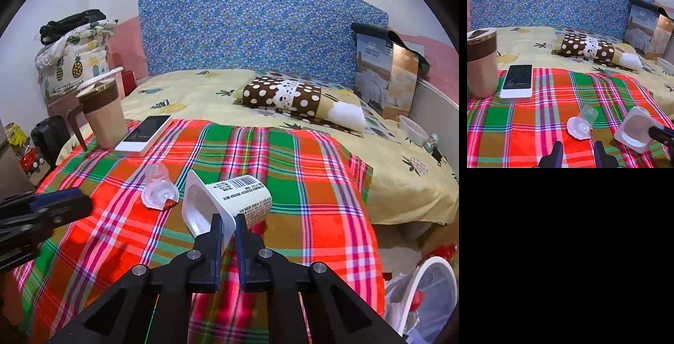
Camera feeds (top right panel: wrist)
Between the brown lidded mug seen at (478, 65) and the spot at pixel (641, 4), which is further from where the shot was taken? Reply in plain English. The spot at pixel (641, 4) is more distant.
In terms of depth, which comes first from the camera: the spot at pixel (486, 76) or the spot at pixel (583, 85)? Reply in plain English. The spot at pixel (486, 76) is nearer the lens.
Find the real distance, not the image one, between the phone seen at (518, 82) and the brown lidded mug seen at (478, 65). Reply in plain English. It's about 0.098 m.
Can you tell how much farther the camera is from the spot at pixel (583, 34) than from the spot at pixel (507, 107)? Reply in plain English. It's 0.913 m deeper.
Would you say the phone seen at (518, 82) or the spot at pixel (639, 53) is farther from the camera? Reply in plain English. The spot at pixel (639, 53), by depth.
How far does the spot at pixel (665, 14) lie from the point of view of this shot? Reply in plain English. 0.788 m.
